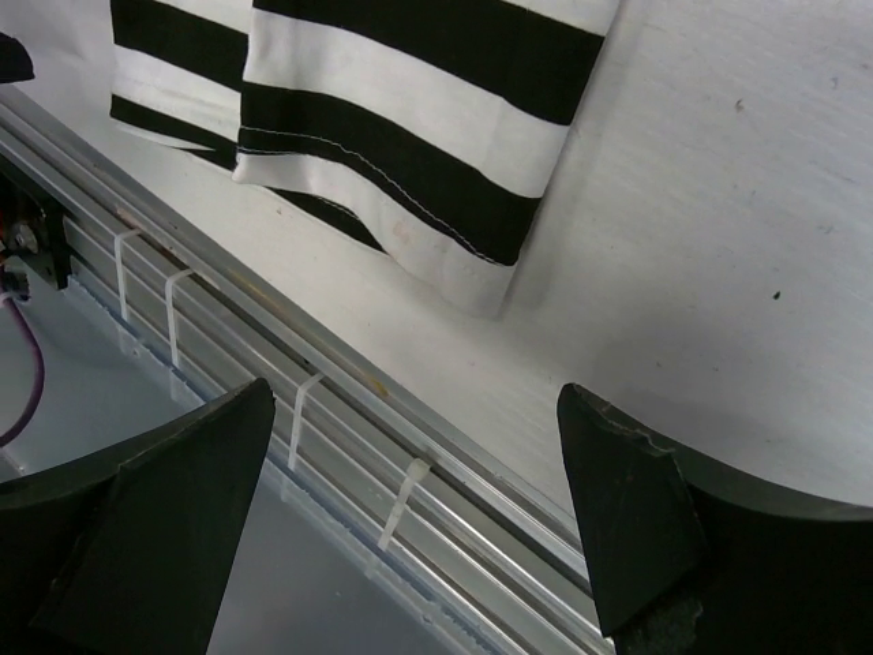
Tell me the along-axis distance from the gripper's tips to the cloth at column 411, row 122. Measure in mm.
64
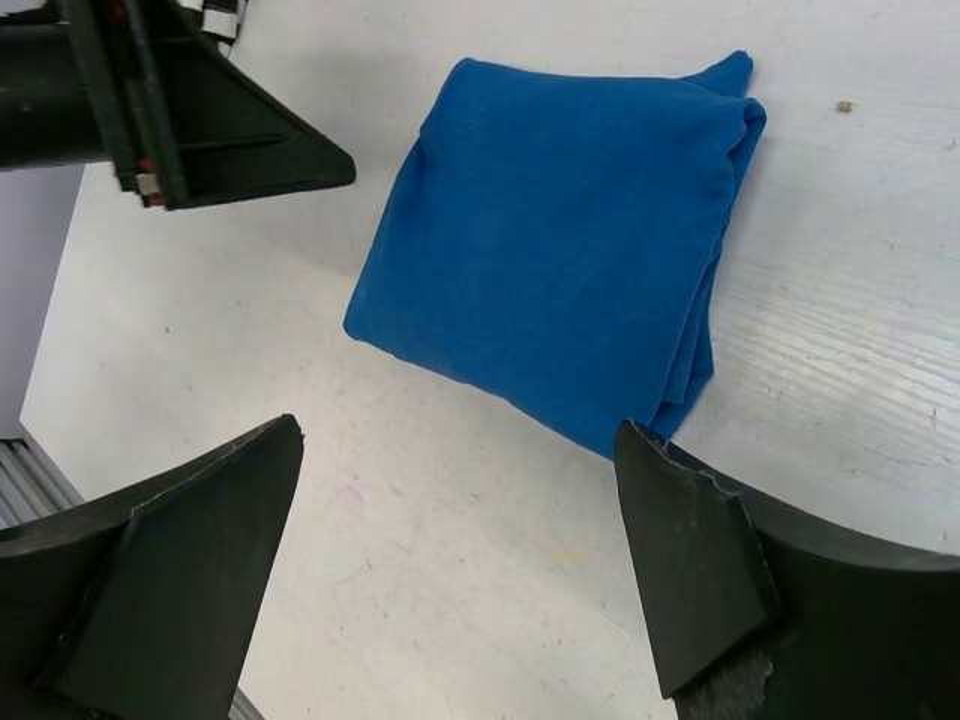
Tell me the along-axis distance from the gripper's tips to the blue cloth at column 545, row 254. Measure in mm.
152
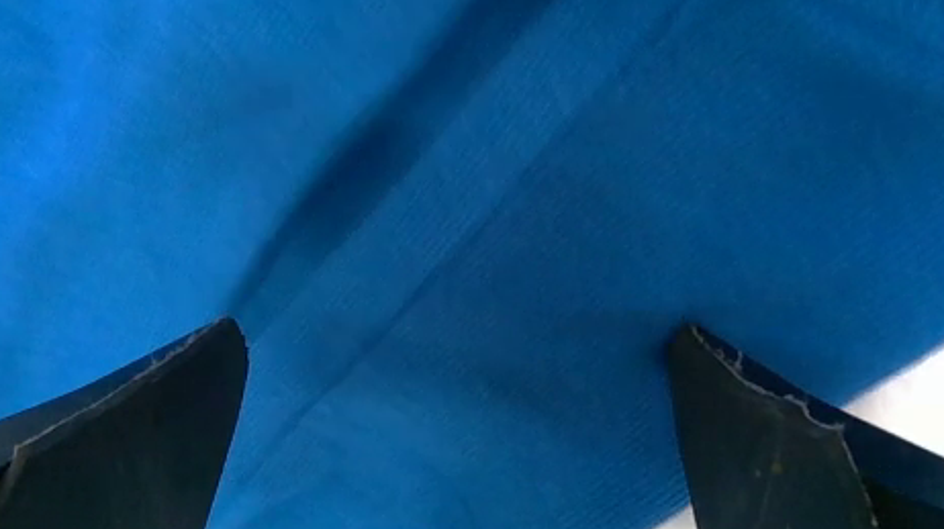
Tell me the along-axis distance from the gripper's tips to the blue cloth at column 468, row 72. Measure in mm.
26
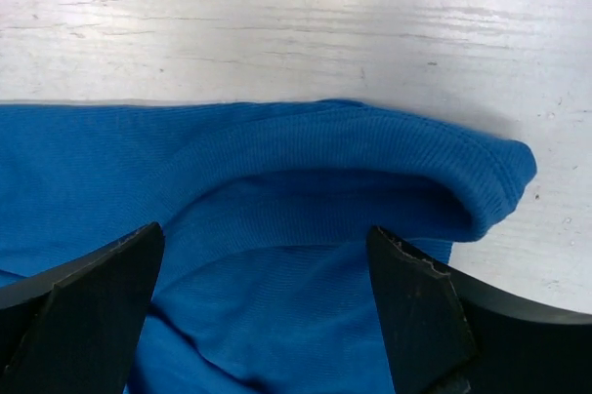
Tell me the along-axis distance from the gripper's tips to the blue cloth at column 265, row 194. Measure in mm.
28
